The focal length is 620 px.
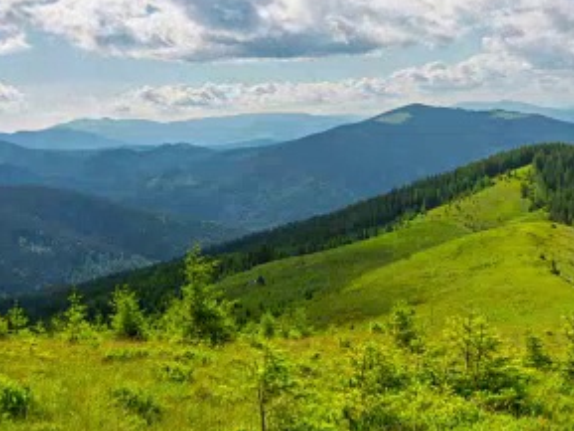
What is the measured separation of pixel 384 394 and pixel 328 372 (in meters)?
4.97

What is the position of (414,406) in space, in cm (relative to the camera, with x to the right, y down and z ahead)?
(301, 450, 1475)

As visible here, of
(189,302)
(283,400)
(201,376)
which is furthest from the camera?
(189,302)

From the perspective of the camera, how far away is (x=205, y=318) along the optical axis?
40700mm

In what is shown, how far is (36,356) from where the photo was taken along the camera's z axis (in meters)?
23.5

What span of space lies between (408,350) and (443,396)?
52.3 feet

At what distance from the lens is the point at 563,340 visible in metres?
53.0

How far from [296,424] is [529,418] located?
294 inches

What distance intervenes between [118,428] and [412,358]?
13.4m

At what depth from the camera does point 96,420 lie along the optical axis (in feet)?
44.8

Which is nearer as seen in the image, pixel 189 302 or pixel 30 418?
pixel 30 418

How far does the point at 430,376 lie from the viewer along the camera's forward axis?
63.2 ft

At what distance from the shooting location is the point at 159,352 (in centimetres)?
2683

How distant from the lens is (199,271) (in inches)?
1645

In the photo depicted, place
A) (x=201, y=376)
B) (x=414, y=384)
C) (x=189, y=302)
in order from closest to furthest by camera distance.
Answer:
1. (x=414, y=384)
2. (x=201, y=376)
3. (x=189, y=302)

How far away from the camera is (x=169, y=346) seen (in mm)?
30371

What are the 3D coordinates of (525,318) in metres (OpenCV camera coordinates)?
(27.59, 11.96, 71.47)

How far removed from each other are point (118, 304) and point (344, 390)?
107 feet

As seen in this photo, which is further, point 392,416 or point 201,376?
point 201,376

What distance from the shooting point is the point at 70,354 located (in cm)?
2544

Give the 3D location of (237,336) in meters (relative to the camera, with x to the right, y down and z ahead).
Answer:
(-3.46, 8.54, 44.02)

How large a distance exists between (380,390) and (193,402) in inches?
197
